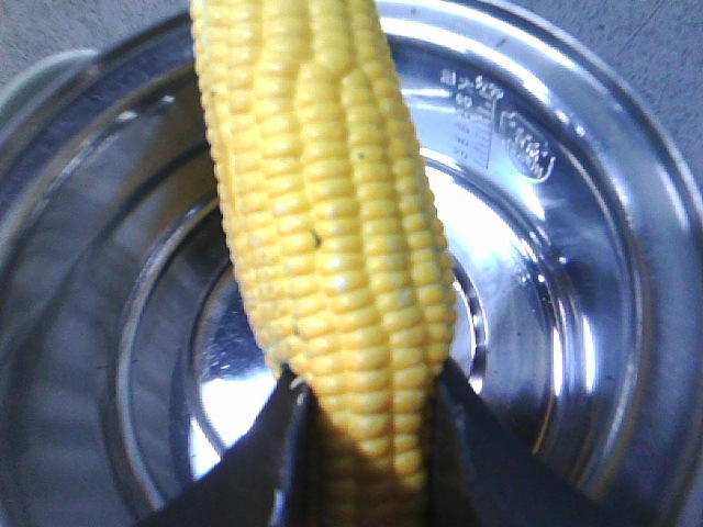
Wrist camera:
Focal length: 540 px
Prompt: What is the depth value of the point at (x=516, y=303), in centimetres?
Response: Roughly 22.6 centimetres.

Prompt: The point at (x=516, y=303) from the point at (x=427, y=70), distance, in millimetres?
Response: Roughly 101 millimetres.

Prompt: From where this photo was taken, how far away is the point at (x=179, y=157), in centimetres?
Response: Roughly 24.1 centimetres.

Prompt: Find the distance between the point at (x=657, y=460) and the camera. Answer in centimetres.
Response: Roughly 13.6 centimetres.

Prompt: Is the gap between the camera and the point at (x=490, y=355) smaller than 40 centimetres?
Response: Yes.

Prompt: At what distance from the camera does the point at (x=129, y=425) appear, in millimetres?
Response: Roughly 233 millimetres.

